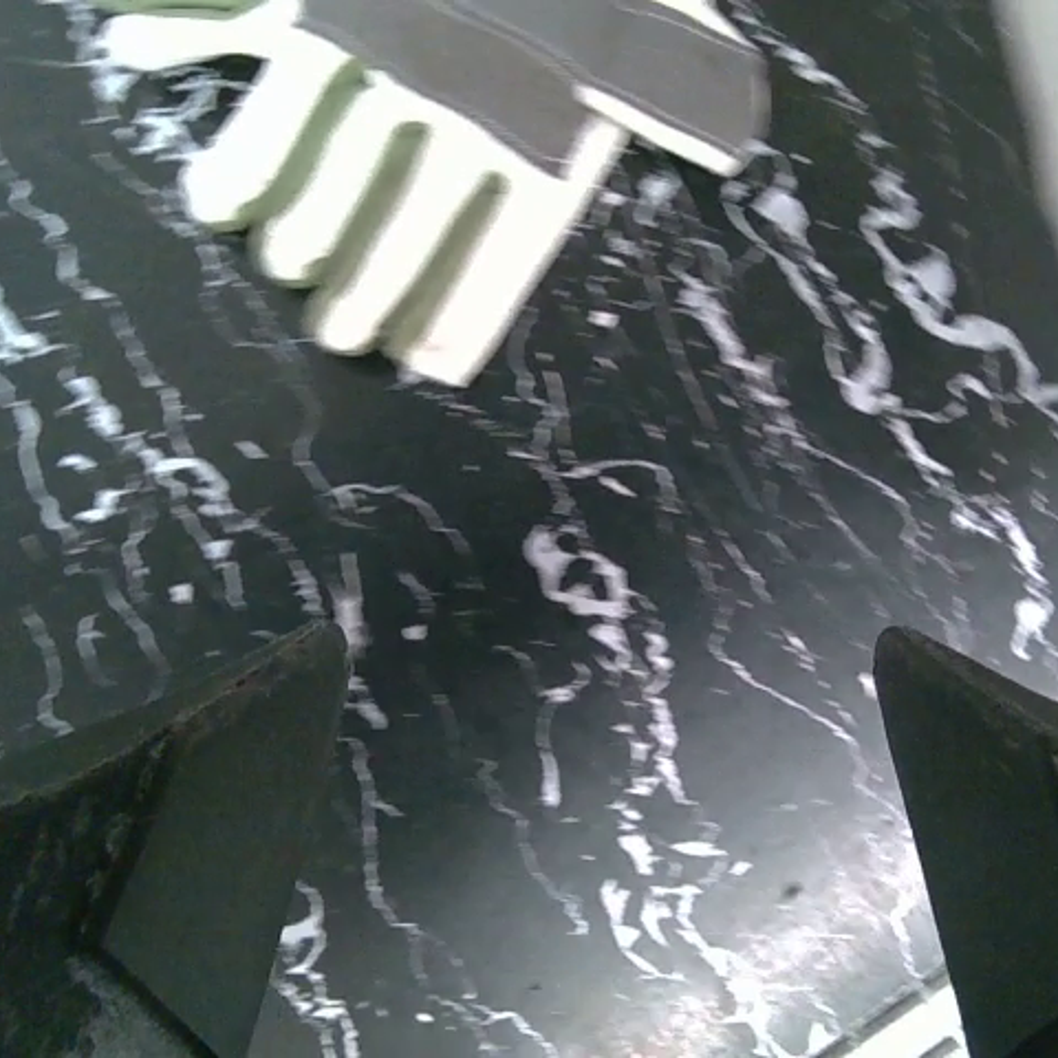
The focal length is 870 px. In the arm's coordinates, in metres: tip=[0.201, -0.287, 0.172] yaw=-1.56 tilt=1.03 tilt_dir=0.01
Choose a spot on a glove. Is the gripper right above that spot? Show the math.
Glove: pixel (417, 148)
Spot straight below the gripper: (620, 663)
Error right in the image: about -0.076 m
Error up in the image: about 0.191 m
Image right, in the arm's axes = (cos(yaw), sin(yaw)) = (cos(-1.56), sin(-1.56)) = (0.011, -1.000)
Image up, in the arm's axes = (-sin(yaw), cos(yaw)) = (1.000, 0.011)
Move = error right * image right + error up * image up = -0.076 * (0.011, -1.000) + 0.191 * (1.000, 0.011) = (0.190, 0.078) m
Goal = tip + move = (0.201, -0.287) + (0.190, 0.078) = (0.391, -0.209) m
Length of the move = sqrt(0.190^2 + 0.078^2) = 0.205 m
Lined up (within 0.02 m)? 0.205 >= 0.02, so no
